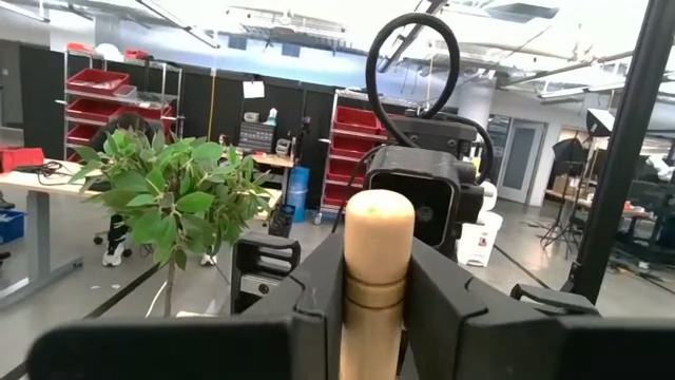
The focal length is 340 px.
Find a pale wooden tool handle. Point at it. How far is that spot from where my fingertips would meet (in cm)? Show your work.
Where the fingertips would meet: pixel (372, 252), depth ≈ 11.0 cm
Pale wooden tool handle: pixel (381, 211), depth ≈ 8.0 cm
Ahead = object depth − fingertip depth = 8.0 − 11.0 = -3.0 cm
Right of the fingertips ≈ -0.1 cm
Down from the fingertips ≈ -1.5 cm
Distance = √(ahead² + right² + down²) = √((-3.0)² + (-0.1)² + (-1.5)²) = 3.4 cm
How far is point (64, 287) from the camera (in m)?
2.272
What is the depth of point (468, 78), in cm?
546.7
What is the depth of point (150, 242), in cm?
40.8
